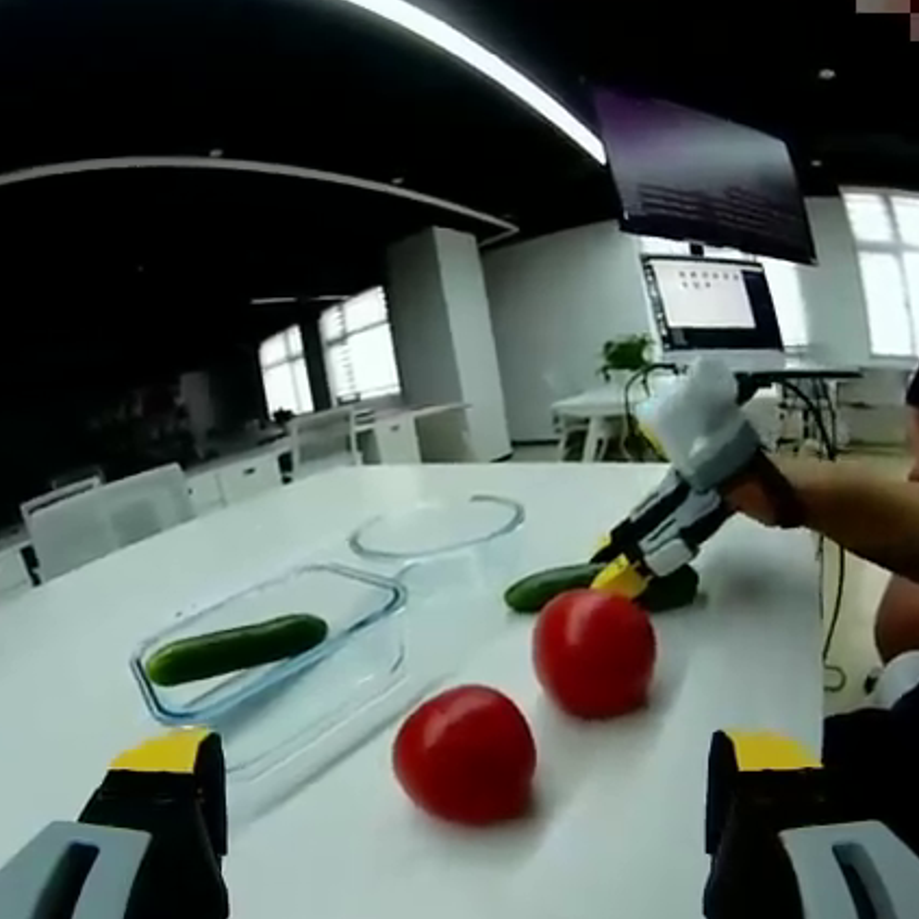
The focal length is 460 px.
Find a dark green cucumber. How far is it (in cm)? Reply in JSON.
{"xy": [529, 594], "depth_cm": 36.8}
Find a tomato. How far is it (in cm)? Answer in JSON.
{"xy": [466, 750], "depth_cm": 17.2}
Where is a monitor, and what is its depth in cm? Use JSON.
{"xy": [713, 305], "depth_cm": 81.7}
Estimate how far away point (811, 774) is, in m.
0.061
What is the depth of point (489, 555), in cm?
38.8
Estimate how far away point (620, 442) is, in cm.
234.6
